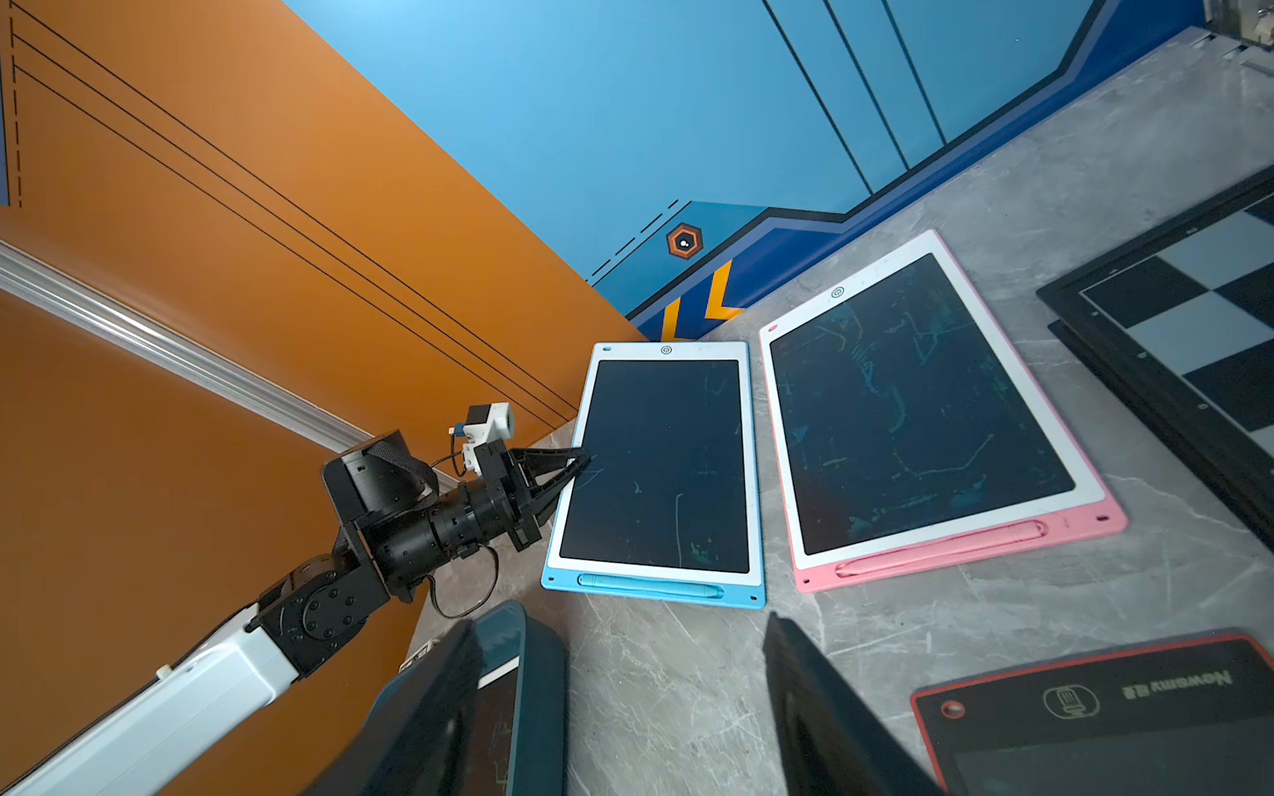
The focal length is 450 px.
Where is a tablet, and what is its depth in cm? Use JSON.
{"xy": [657, 523], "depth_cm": 41.3}
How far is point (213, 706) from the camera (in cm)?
30.3
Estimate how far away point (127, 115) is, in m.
0.506
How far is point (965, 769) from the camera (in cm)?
23.4
